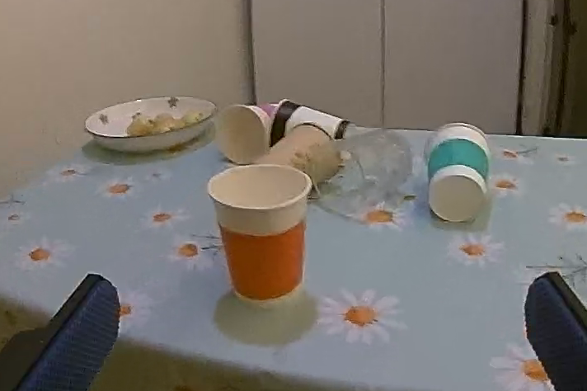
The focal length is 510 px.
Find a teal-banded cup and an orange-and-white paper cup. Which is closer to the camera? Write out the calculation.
Teal-banded cup: at (459, 149), depth ≈ 48.9 cm
Orange-and-white paper cup: at (258, 261), depth ≈ 34.1 cm
Compare the depths: 34.1 < 48.9
Answer: orange-and-white paper cup
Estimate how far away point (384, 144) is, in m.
0.524
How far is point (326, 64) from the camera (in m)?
1.886
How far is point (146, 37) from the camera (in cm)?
130.1
